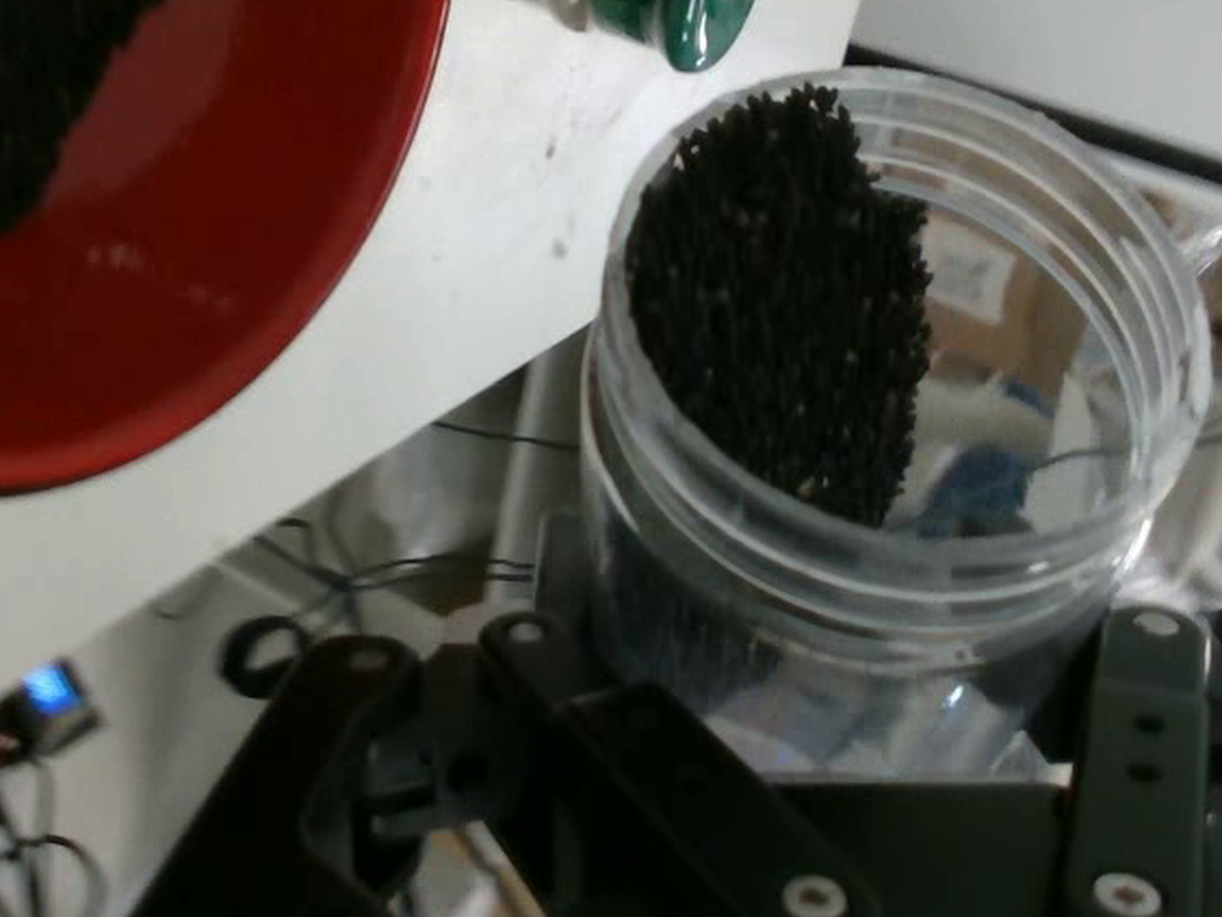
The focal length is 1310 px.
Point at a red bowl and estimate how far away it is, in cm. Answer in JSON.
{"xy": [46, 352], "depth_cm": 22.6}
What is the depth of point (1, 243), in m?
0.240
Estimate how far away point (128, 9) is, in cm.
25.5
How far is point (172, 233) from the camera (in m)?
0.256
